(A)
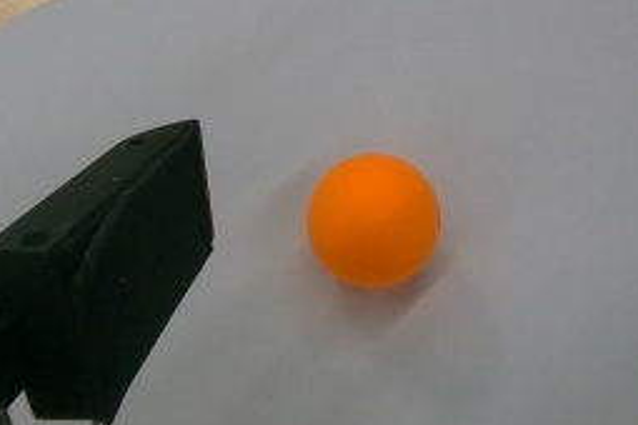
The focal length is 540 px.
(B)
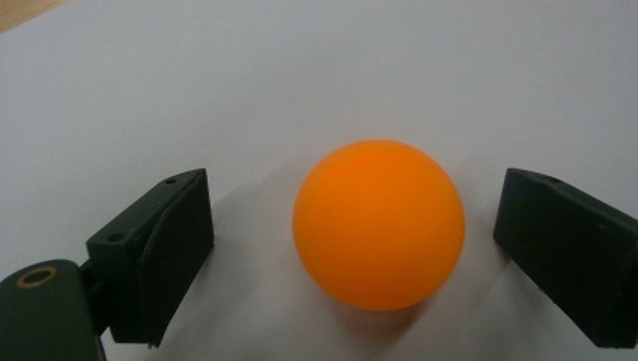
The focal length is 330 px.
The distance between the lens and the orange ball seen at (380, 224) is 67 millimeters.
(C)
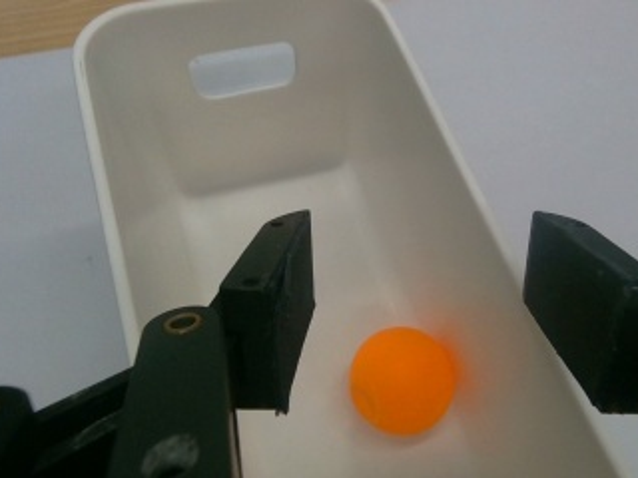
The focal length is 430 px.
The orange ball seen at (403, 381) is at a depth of 175 millimeters.
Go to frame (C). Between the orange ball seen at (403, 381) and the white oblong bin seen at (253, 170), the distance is 122 millimeters.
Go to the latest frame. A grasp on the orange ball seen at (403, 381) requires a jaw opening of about 44 millimeters.
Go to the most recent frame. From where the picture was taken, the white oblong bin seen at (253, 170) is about 213 millimeters away.
